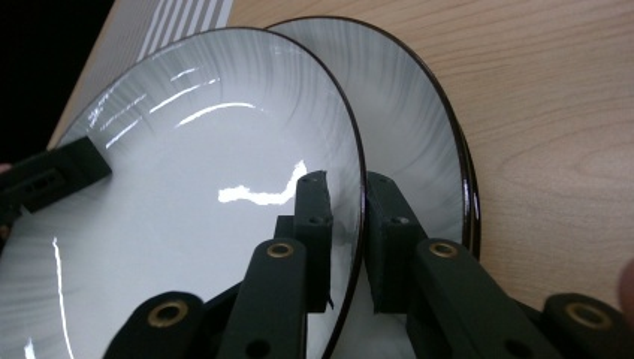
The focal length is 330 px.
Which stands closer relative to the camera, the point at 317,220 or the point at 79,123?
the point at 317,220

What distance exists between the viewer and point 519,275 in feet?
0.328

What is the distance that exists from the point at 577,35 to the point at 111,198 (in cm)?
22.8

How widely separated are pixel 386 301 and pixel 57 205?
0.193 m

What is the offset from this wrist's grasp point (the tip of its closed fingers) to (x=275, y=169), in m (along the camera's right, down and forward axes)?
(-0.027, -0.011, 0.032)

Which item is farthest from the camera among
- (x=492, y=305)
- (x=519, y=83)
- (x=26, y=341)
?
(x=26, y=341)

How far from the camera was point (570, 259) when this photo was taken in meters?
0.094

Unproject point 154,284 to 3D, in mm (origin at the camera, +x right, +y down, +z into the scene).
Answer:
(-83, 54, 166)

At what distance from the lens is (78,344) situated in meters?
0.158

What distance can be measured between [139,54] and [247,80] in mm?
280

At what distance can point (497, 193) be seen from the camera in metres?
0.112

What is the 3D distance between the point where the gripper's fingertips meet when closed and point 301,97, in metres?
0.043

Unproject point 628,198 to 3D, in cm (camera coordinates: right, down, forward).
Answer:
(8.9, 0.5, 9.2)

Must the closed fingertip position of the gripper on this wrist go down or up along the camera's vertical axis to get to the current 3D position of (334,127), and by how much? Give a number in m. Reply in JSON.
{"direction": "up", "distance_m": 0.023}

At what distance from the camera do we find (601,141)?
0.329ft

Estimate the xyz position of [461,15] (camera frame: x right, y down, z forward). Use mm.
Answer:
(65, -73, 145)

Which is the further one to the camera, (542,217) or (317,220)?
(542,217)

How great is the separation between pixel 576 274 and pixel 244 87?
5.77 inches

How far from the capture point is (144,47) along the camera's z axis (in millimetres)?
360

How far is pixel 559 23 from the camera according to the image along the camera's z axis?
4.73 inches

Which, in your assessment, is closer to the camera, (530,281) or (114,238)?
(530,281)

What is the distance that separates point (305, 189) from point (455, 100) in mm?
82

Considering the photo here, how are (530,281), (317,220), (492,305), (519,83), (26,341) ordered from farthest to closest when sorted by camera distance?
(26,341)
(519,83)
(530,281)
(317,220)
(492,305)

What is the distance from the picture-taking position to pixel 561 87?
0.368 ft

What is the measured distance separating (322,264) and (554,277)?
0.073 m

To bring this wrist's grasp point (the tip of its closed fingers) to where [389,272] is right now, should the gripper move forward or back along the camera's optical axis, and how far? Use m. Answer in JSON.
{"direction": "back", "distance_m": 0.041}

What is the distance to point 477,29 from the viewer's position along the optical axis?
13.8 cm
